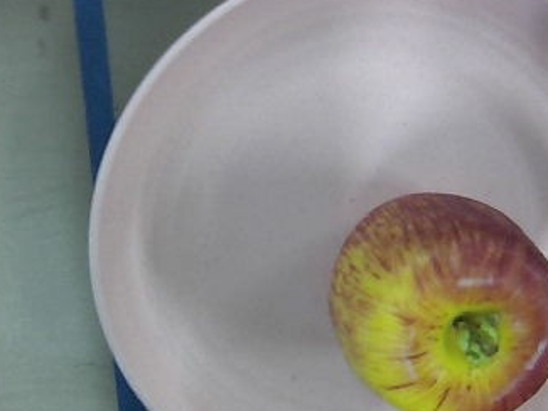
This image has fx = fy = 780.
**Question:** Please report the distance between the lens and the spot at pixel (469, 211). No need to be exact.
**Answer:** about 24 cm

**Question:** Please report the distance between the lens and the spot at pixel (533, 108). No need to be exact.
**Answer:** about 28 cm

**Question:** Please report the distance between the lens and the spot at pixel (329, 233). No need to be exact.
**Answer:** about 29 cm

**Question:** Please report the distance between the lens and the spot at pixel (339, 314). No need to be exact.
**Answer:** about 24 cm

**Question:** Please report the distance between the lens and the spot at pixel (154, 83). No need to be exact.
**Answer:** about 25 cm

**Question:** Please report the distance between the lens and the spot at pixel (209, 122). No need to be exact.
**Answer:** about 27 cm

